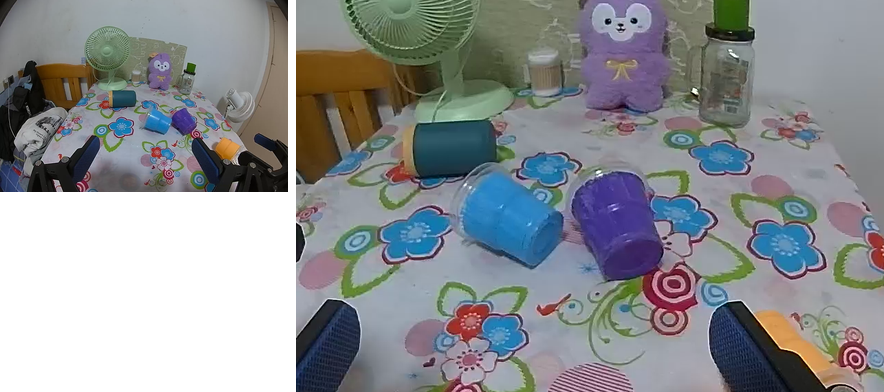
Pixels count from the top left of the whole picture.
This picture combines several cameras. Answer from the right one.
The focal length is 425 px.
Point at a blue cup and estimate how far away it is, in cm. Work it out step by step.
Position in the image: (509, 217)
Endpoints: (465, 194), (557, 243)
Apparent size = √((557 − 465)² + (243 − 194)²) = 104 px
Actual size ≈ 9.2 cm
Distance from the camera = focal length × actual size / apparent size = 425 × 9.2 / 104 = 37.6 cm
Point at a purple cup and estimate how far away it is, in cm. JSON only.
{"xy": [615, 225], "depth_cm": 32.6}
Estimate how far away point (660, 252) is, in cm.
32.9
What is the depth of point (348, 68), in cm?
82.1
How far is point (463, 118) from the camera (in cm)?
67.4
